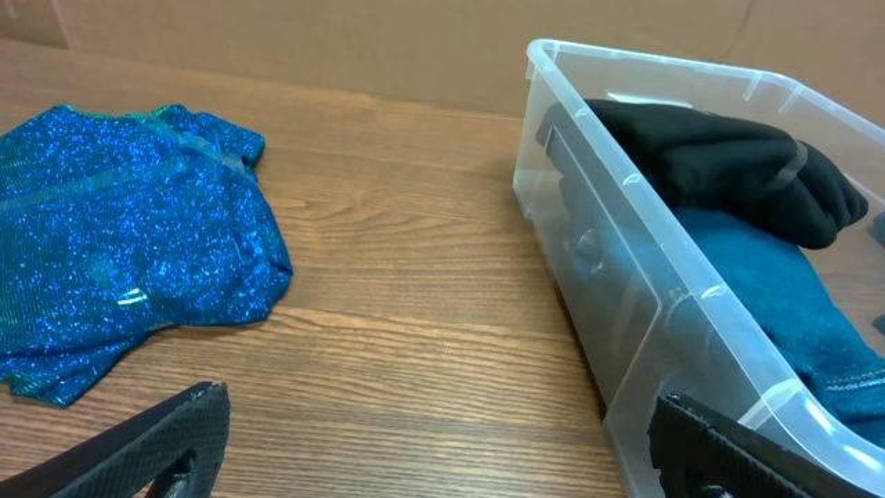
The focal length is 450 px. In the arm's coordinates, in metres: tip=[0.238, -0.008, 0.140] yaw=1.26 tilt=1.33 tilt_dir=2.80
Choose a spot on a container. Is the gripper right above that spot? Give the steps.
Container: pixel (671, 336)
Going straight down, the gripper lands: below the image
Offset right in the image ≈ 0.115 m
Offset up in the image ≈ 0.081 m
Image right, in the arm's axes = (cos(yaw), sin(yaw)) = (cos(1.26), sin(1.26)) = (0.306, 0.952)
Image up, in the arm's axes = (-sin(yaw), cos(yaw)) = (-0.952, 0.306)
Move = offset right × image right + offset up × image up = 0.115 × (0.306, 0.952) + 0.081 × (-0.952, 0.306) = (-0.042, 0.134) m
New position = tip + move = (0.238, -0.008) + (-0.042, 0.134) = (0.196, 0.126) m
Length of the move = √((-0.042)² + 0.134²) = 0.140 m
Lined up (within 0.02 m)? 0.140 ≥ 0.02, so no
